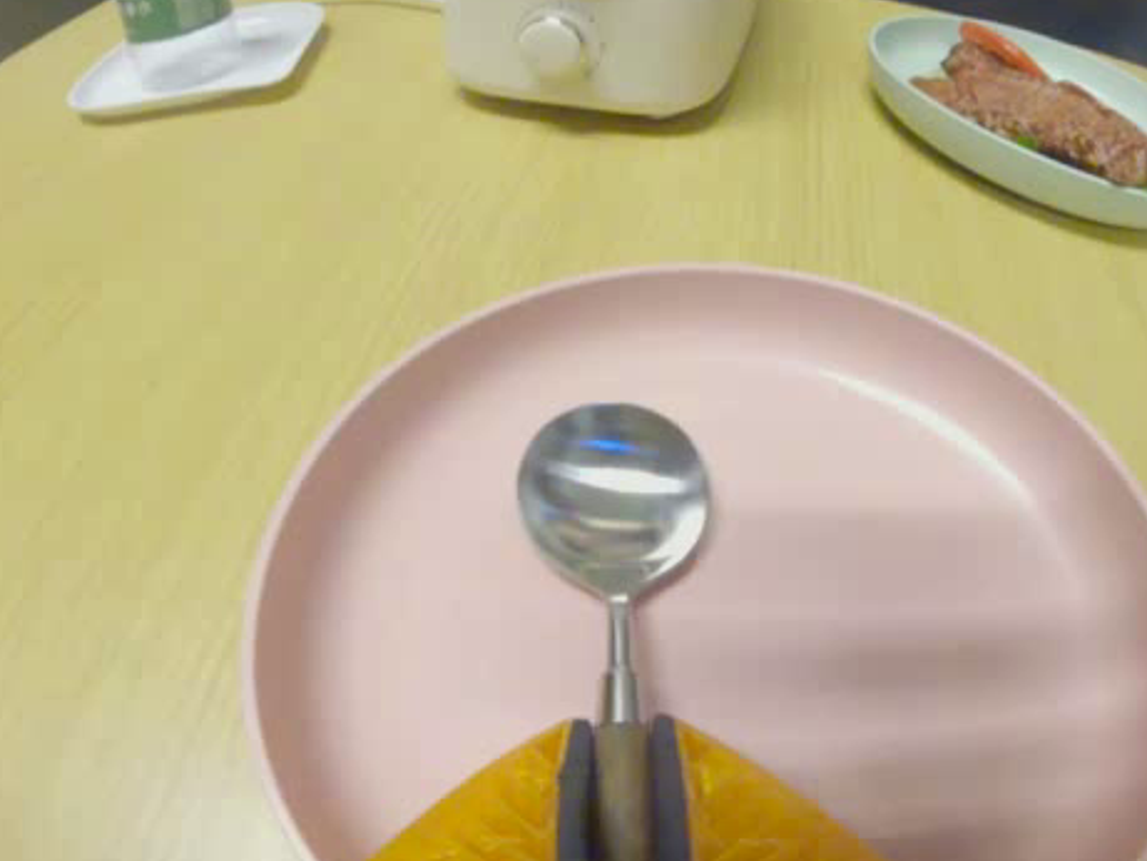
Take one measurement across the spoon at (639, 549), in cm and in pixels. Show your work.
Physical size ≈ 3.6 cm
Edges: (566, 579), (709, 522)
Size in pixels = sqrt((709 - 566)^2 + (579 - 522)^2) = 154 px
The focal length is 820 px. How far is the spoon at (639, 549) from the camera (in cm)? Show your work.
Distance from the camera = focal length * physical size / size in pixels = 820 * 3.6 / 154 = 19.2 cm
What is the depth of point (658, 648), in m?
0.173
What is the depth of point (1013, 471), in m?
0.202
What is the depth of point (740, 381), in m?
0.223
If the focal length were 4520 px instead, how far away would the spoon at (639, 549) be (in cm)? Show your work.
Distance from the camera = focal length * physical size / size in pixels = 4520 * 3.6 / 154 = 105.7 cm
